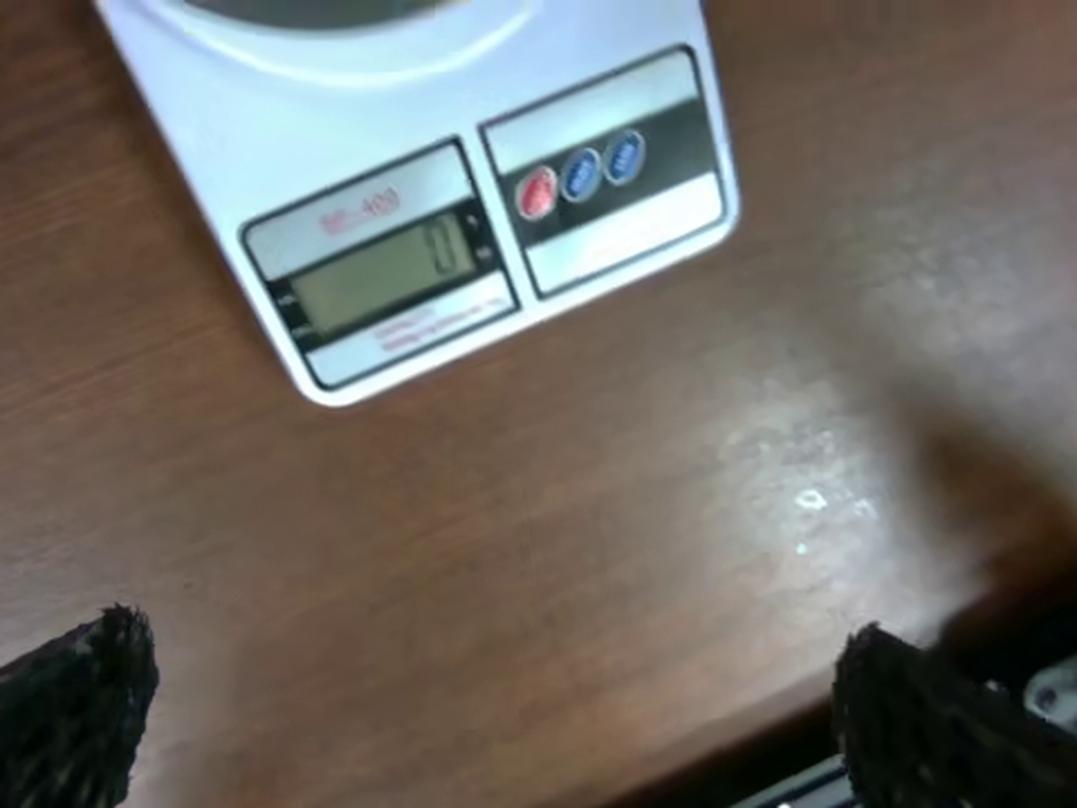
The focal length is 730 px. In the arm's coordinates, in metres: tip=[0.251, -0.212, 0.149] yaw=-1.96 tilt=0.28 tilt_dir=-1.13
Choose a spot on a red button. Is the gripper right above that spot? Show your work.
Red button: pixel (539, 182)
Where the gripper would land: (414, 390)
Offset right in the picture ≈ 0.036 m
Offset up in the picture ≈ 0.067 m
Picture right, in the arm's axes = (cos(yaw), sin(yaw)) = (cos(-1.96), sin(-1.96)) = (-0.379, -0.925)
Picture up, in the arm's axes = (-sin(yaw), cos(yaw)) = (0.925, -0.379)
Move = offset right * picture right + offset up * picture up = 0.036 * (-0.379, -0.925) + 0.067 * (0.925, -0.379) = (0.048, -0.059) m
Target = tip + move = (0.251, -0.212) + (0.048, -0.059) = (0.299, -0.271) m
Length of the move = sqrt(0.048^2 + (-0.059)^2) = 0.076 m
Lined up (within 0.02 m)? 0.076 >= 0.02, so no
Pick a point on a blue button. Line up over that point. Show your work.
Blue button: pixel (629, 144)
Where the gripper would land: (414, 390)
Offset right in the picture ≈ 0.064 m
Offset up in the picture ≈ 0.078 m
Picture right, in the arm's axes = (cos(yaw), sin(yaw)) = (cos(-1.96), sin(-1.96)) = (-0.379, -0.925)
Picture up, in the arm's axes = (-sin(yaw), cos(yaw)) = (0.925, -0.379)
Move = offset right * picture right + offset up * picture up = 0.064 * (-0.379, -0.925) + 0.078 * (0.925, -0.379) = (0.048, -0.089) m
Target = tip + move = (0.251, -0.212) + (0.048, -0.089) = (0.299, -0.301) m
Length of the move = sqrt(0.048^2 + (-0.089)^2) = 0.101 m
Lined up to begin with (within 0.02 m)? 0.101 >= 0.02, so no
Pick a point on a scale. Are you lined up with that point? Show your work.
Scale: pixel (454, 158)
Where the gripper would land: (414, 390)
Offset right in the picture ≈ 0.011 m
Offset up in the picture ≈ 0.074 m
Picture right, in the arm's axes = (cos(yaw), sin(yaw)) = (cos(-1.96), sin(-1.96)) = (-0.379, -0.925)
Picture up, in the arm's axes = (-sin(yaw), cos(yaw)) = (0.925, -0.379)
Move = offset right * picture right + offset up * picture up = 0.011 * (-0.379, -0.925) + 0.074 * (0.925, -0.379) = (0.064, -0.038) m
Target = tip + move = (0.251, -0.212) + (0.064, -0.038) = (0.315, -0.250) m
Length of the move = sqrt(0.064^2 + (-0.038)^2) = 0.074 m
Lined up (within 0.02 m)? 0.074 >= 0.02, so no
